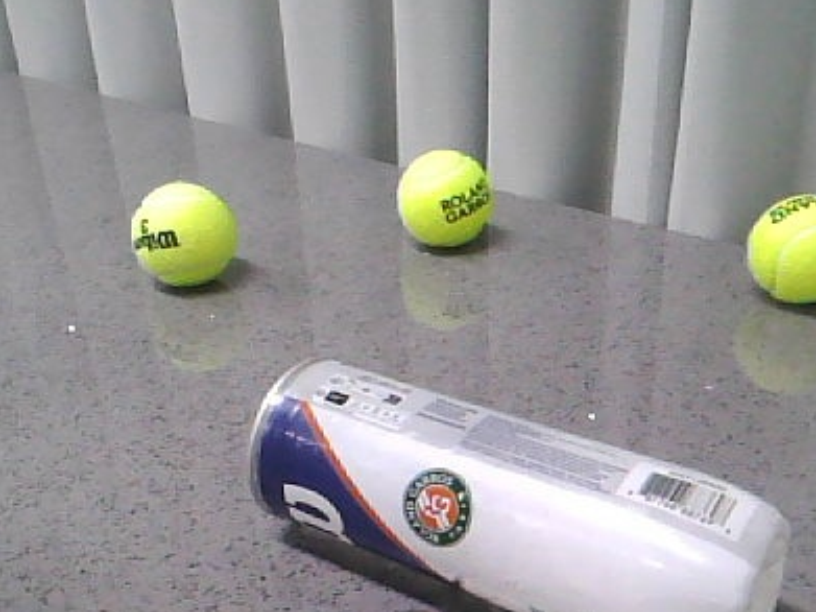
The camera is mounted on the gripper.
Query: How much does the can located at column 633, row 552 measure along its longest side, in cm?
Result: around 21.7 centimeters
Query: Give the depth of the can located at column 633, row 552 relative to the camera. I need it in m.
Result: About 0.355 meters from the camera.
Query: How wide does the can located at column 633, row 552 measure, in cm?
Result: 6.9 centimeters wide.
